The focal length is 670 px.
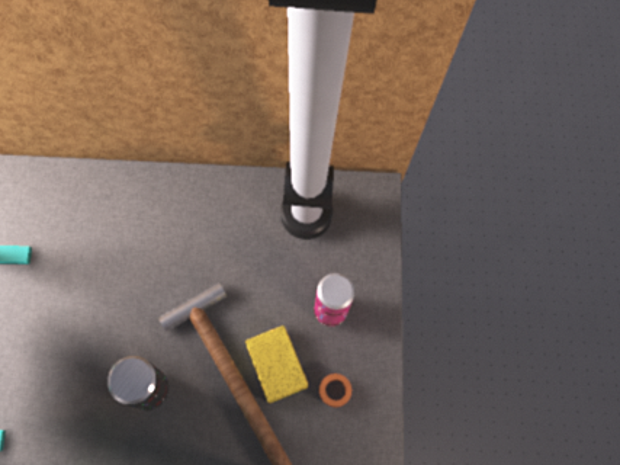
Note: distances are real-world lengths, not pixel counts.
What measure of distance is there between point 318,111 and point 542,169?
5.666 feet

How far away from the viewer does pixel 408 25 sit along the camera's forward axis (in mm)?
794

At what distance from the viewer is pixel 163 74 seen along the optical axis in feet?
3.00

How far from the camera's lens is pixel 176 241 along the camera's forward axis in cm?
111.6

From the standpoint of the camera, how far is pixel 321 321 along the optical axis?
106.5 centimetres

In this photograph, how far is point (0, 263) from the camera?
1087mm

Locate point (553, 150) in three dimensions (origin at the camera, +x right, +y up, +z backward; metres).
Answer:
(0.803, 0.271, -2.229)

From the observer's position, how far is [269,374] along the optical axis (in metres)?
1.02

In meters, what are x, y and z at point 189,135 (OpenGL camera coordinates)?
(-0.197, 0.158, -1.085)

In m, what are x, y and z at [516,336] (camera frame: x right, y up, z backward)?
(0.614, -0.309, -2.022)

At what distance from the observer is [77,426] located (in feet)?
3.33

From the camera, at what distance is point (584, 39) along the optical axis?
2.37 meters

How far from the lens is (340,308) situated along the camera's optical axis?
3.137 feet
